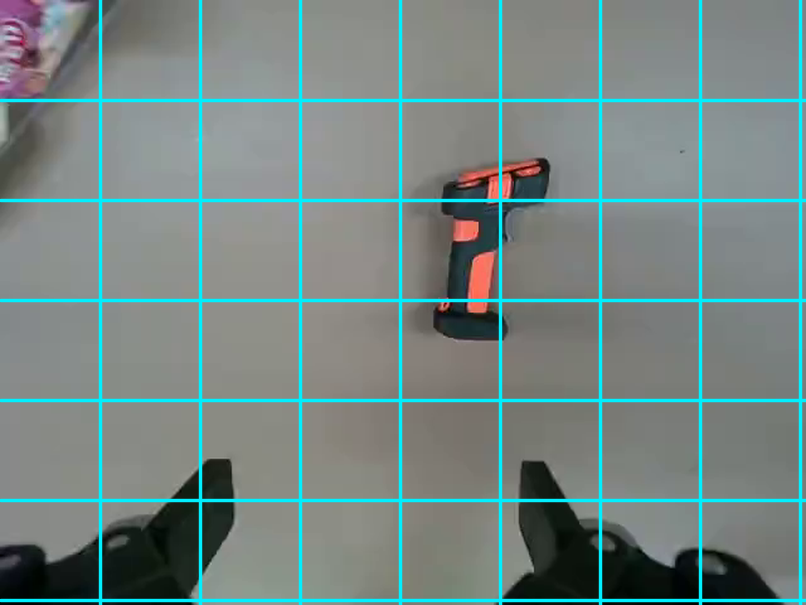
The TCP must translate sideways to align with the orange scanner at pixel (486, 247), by 0.084 metres to the right.
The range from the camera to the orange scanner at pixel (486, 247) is 0.490 metres.
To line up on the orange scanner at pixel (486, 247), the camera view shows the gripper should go up.
